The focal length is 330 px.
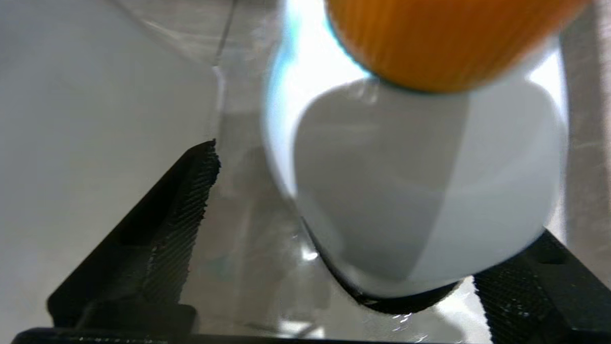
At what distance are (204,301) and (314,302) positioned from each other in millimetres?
89

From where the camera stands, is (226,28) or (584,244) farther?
(226,28)

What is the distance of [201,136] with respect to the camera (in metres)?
0.286

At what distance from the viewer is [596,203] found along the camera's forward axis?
0.232 metres

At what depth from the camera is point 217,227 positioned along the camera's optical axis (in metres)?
0.274

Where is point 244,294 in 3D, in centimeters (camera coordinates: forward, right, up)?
(25.9, -4.8, -9.7)

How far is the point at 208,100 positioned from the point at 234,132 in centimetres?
3.9

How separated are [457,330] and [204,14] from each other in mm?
356

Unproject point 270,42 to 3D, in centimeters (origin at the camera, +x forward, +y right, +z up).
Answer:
(31.5, -3.4, 12.6)

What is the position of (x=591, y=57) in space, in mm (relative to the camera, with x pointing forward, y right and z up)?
(256, 224, 89)

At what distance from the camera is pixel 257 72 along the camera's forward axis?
0.304 m

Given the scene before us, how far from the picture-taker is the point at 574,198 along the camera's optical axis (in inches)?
9.75

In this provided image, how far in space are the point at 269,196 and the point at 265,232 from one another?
3.0 centimetres

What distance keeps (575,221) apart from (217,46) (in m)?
0.334

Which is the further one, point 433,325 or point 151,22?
point 151,22

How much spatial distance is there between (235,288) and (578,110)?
0.308 m

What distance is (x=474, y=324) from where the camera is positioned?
233 mm

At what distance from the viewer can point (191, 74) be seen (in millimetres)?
297

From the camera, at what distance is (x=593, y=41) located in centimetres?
25.7

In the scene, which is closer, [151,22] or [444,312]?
[444,312]

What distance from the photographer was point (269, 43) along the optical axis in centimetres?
31.4
